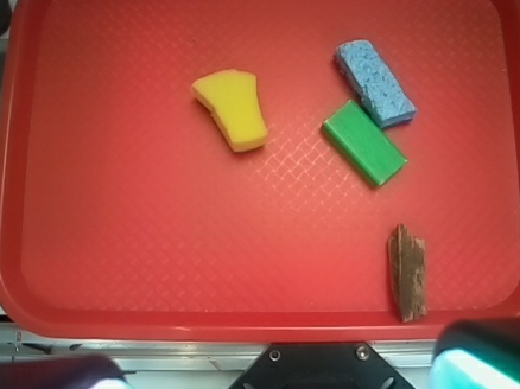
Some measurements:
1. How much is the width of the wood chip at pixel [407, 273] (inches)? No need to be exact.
Approx. 1 inch.
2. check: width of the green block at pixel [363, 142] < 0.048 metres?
Yep.
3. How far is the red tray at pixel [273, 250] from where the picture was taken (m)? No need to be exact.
Approx. 0.28 metres.
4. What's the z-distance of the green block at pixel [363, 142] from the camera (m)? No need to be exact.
Approx. 0.28 metres.
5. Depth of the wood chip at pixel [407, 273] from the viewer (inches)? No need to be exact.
Approx. 11 inches.
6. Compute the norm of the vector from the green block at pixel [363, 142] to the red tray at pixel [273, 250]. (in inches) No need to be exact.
Approx. 4 inches.
